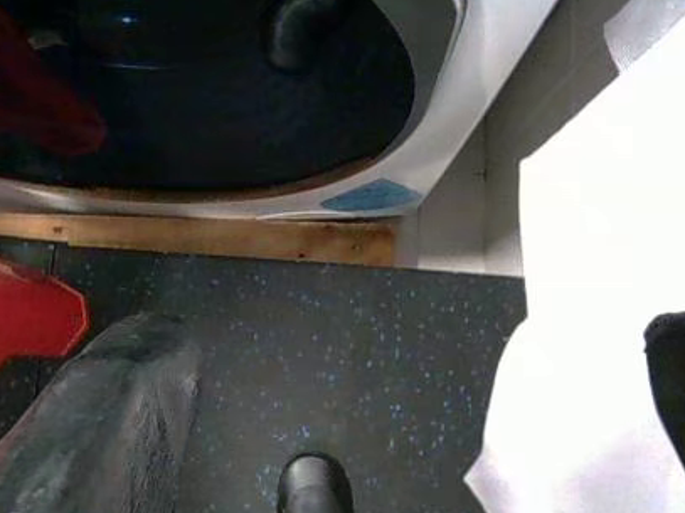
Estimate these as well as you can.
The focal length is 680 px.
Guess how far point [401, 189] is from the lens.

~24.5 in

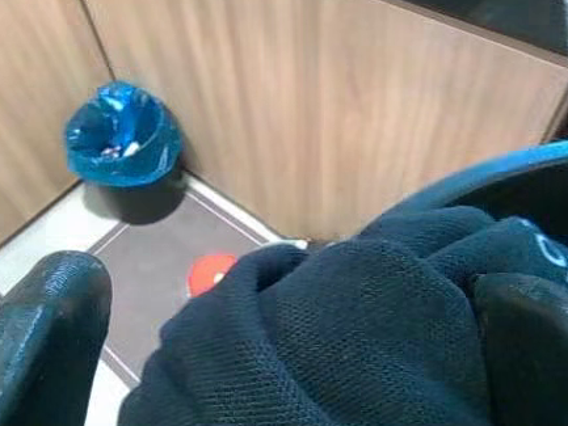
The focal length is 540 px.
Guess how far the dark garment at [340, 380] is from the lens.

~3.3 in

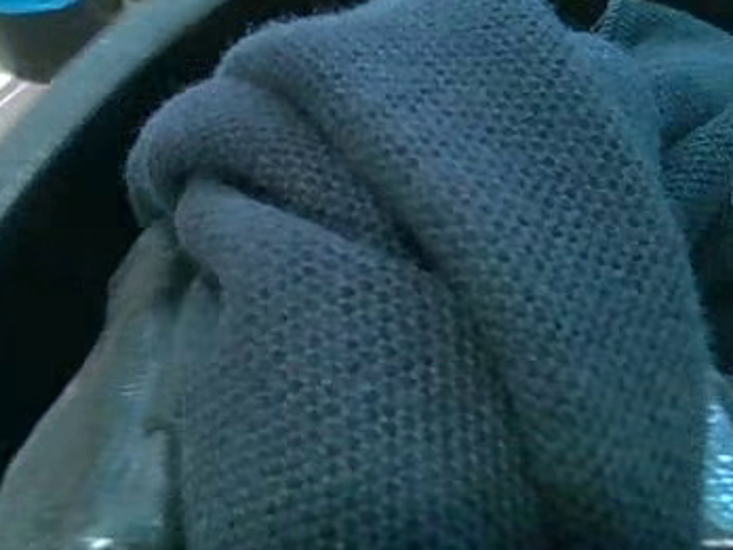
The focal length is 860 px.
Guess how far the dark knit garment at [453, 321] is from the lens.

~2.3 in

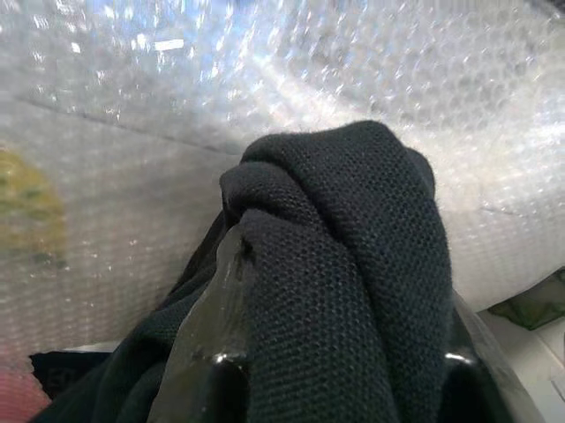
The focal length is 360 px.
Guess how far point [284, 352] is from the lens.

~2.1 in

